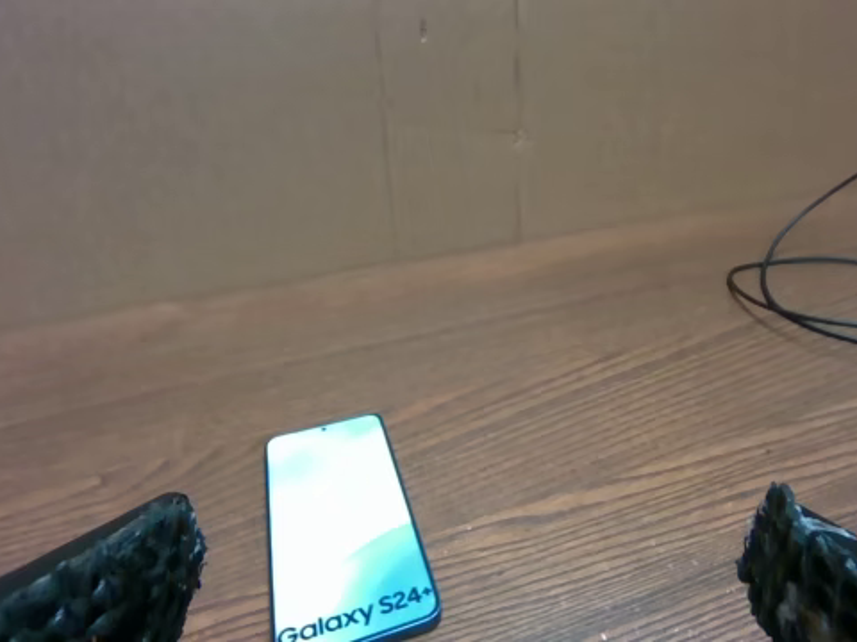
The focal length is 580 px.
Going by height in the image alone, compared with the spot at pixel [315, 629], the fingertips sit higher.
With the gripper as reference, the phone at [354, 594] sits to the left.
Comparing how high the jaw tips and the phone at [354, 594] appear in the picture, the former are higher.
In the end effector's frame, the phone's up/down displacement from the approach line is 15.9 centimeters down.
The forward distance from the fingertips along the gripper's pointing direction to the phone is 11.3 centimeters.
